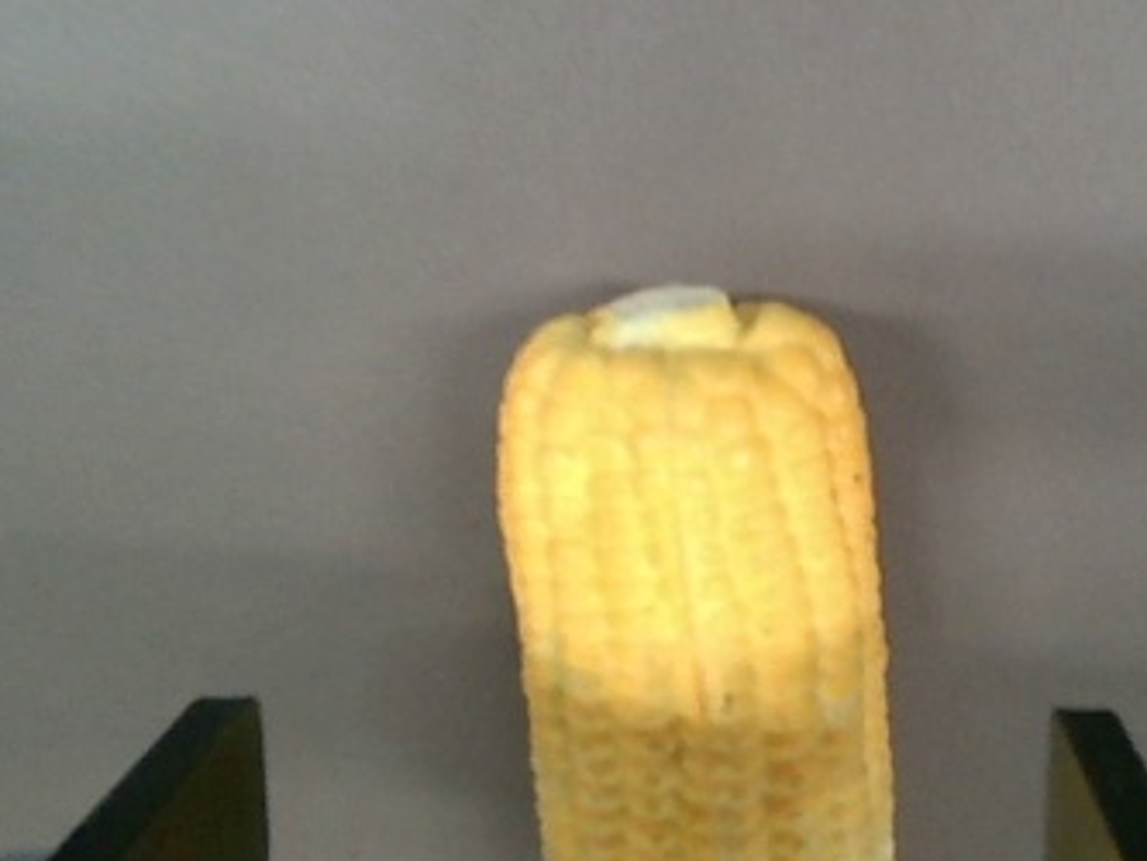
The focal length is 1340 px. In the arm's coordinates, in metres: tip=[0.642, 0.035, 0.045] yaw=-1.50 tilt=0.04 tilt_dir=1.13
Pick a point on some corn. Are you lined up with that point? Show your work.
Corn: at (697, 662)
Going straight down, the gripper lands at: (669, 731)
Error right in the image ≈ 0.004 m
Error up in the image ≈ 0.010 m
Image right, in the arm's axes = (cos(yaw), sin(yaw)) = (cos(-1.50), sin(-1.50)) = (0.071, -0.997)
Image up, in the arm's axes = (-sin(yaw), cos(yaw)) = (0.997, 0.071)
Move = error right * image right + error up * image up = 0.004 * (0.071, -0.997) + 0.010 * (0.997, 0.071) = (0.010, -0.003) m
Goal = tip + move = (0.642, 0.035) + (0.010, -0.003) = (0.652, 0.032) m
Length of the move = sqrt(0.010^2 + (-0.003)^2) = 0.010 m
Lined up (within 0.02 m)? 0.010 < 0.02, so yes
